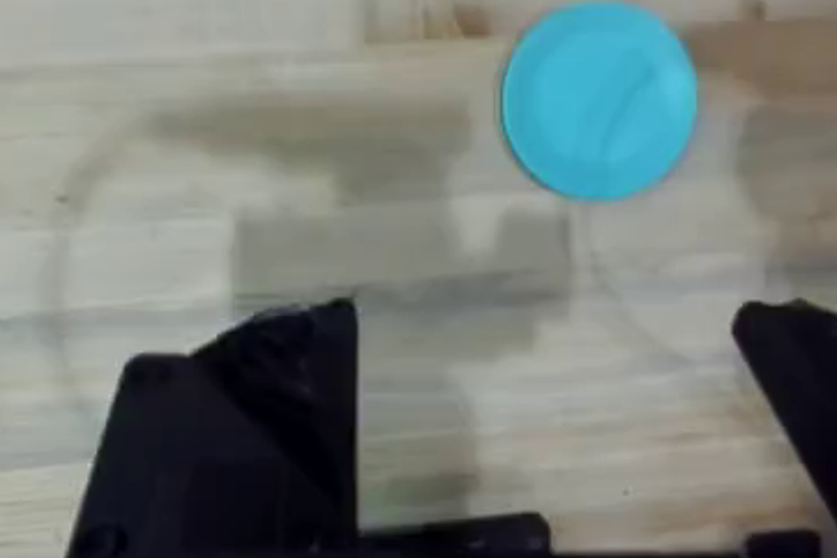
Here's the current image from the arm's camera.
Width across the turquoise plate at (596, 95), please.
[1] 11.7 cm
[2] 7.2 cm
[1] 11.7 cm
From where this photo was taken, how far away is the turquoise plate at (596, 95)?
[1] 48.8 cm
[2] 86.5 cm
[1] 48.8 cm
